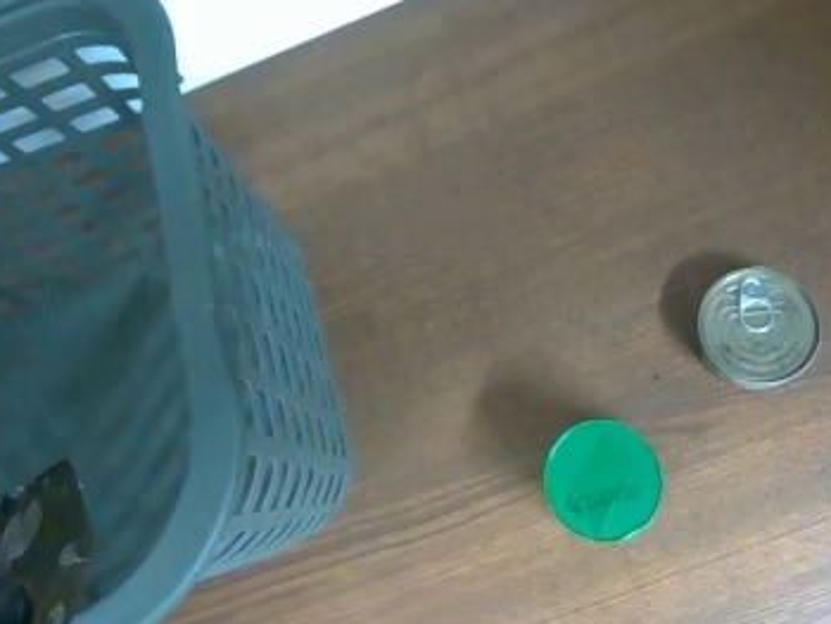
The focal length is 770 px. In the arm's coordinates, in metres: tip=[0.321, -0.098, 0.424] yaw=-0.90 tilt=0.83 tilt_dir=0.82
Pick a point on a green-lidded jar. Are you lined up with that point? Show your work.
Green-lidded jar: pixel (606, 482)
Spot straight below the gripper: (596, 521)
Offset right in the image ≈ 0.007 m
Offset up in the image ≈ 0.020 m
Image right, in the arm's axes = (cos(yaw), sin(yaw)) = (cos(-0.90), sin(-0.90)) = (0.622, -0.783)
Image up, in the arm's axes = (-sin(yaw), cos(yaw)) = (0.783, 0.622)
Move = offset right · image right + offset up · image up = 0.007 · (0.622, -0.783) + 0.020 · (0.783, 0.622) = (0.020, 0.007) m
New position = tip + move = (0.321, -0.098) + (0.020, 0.007) = (0.341, -0.091) m
Distance to move = √(0.020² + 0.007²) = 0.021 m
Lined up (within 0.02 m)? 0.021 ≥ 0.02, so no
